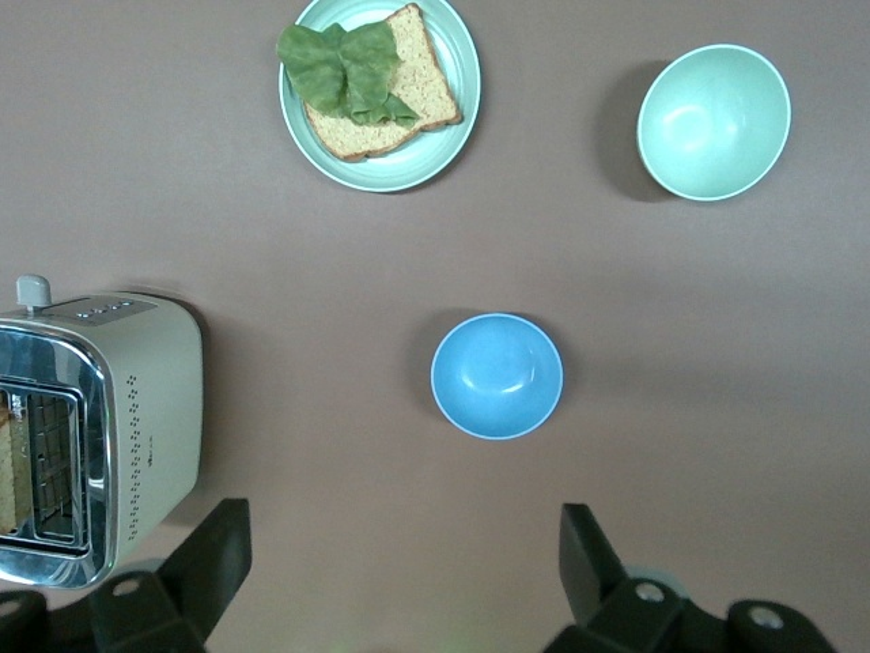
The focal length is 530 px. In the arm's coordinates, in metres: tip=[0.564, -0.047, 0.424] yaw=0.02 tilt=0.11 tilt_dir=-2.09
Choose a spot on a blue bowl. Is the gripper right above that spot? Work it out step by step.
Blue bowl: at (496, 366)
Spot straight below the gripper: (452, 316)
Gap right in the picture ≈ 0.049 m
Gap up in the picture ≈ -0.057 m
Picture right, in the arm's axes = (cos(yaw), sin(yaw)) = (cos(0.02), sin(0.02)) = (1.000, 0.020)
Picture up, in the arm's axes = (-sin(yaw), cos(yaw)) = (-0.020, 1.000)
Move = gap right × picture right + gap up × picture up = 0.049 × (1.000, 0.020) + (-0.057) × (-0.020, 1.000) = (0.050, -0.056) m
New position = tip + move = (0.564, -0.047) + (0.050, -0.056) = (0.614, -0.103) m
Length of the move = √(0.050² + (-0.056)²) = 0.075 m
Lined up (within 0.02 m)? 0.075 ≥ 0.02, so no
